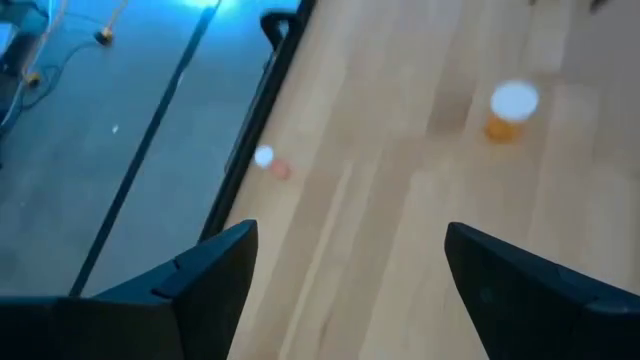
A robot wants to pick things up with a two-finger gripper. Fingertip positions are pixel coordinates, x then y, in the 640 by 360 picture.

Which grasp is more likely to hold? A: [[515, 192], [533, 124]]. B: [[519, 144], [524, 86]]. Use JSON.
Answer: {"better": "B", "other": "finger_hits_object"}

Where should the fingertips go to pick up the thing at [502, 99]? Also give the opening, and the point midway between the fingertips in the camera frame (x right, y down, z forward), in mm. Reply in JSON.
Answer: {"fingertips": [[480, 104], [537, 122]], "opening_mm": 64, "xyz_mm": [216, -81, 374]}

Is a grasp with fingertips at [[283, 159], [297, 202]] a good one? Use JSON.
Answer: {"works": false, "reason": "finger_hits_object"}

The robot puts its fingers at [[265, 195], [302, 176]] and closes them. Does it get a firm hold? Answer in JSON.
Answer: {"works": false, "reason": "misses"}

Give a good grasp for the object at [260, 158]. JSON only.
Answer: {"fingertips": [[261, 175], [283, 151]]}

